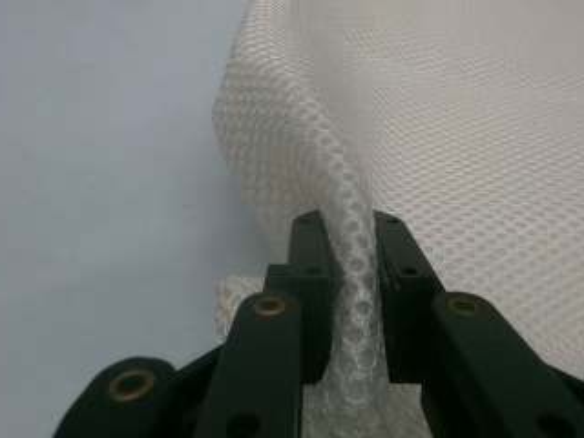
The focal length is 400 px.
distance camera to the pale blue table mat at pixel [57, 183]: 15.1 centimetres
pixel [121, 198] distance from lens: 15.1 centimetres
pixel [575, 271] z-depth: 13.8 centimetres
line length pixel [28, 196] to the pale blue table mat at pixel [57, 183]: 1.0 centimetres
